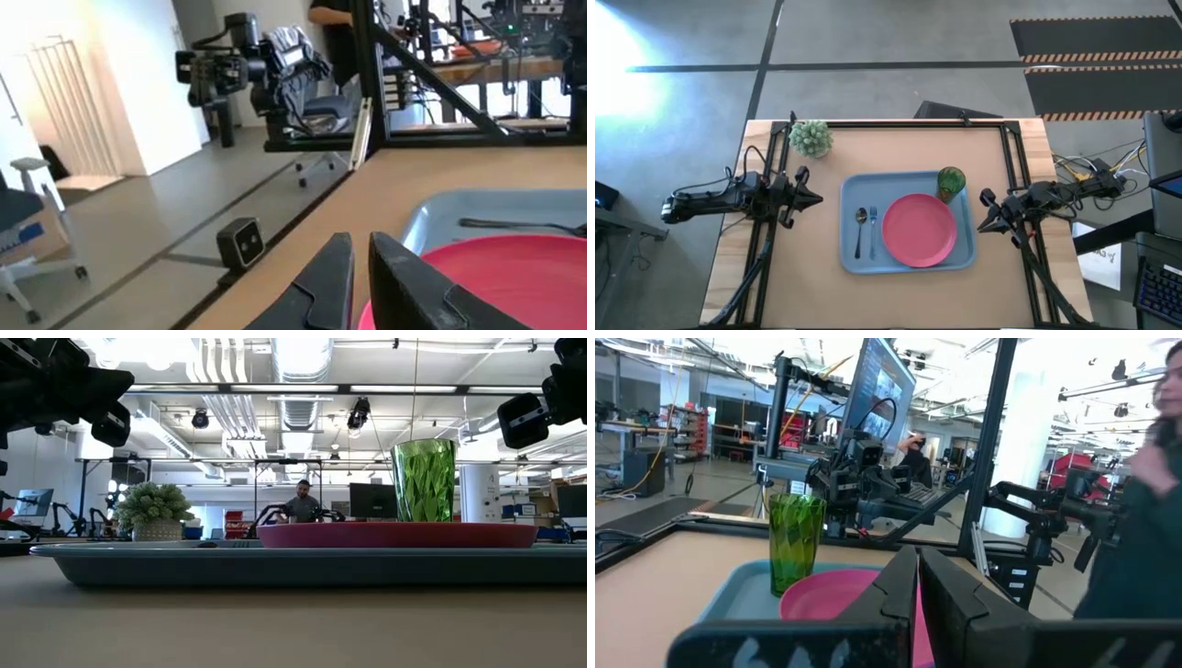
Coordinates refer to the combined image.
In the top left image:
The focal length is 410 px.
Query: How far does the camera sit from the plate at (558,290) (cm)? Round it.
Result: 32 centimeters
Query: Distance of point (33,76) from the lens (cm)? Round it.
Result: 449 centimeters
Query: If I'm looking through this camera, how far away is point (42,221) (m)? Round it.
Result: 2.79 meters
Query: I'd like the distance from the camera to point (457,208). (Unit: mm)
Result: 508 millimeters
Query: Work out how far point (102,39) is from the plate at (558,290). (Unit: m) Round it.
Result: 4.51 meters
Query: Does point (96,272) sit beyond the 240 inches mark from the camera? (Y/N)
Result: N
